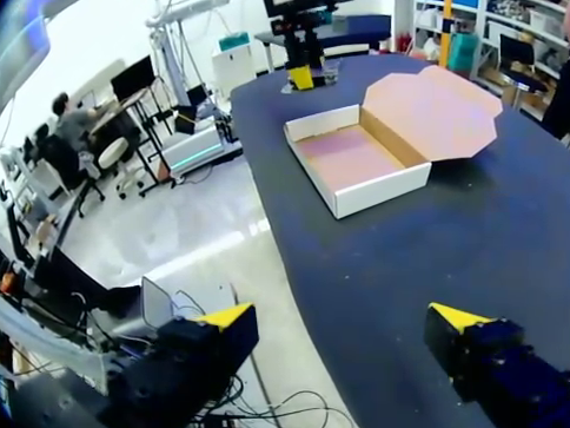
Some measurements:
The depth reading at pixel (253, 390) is 73.3 cm.
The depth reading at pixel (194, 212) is 154.6 cm.
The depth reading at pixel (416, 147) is 29.7 cm.
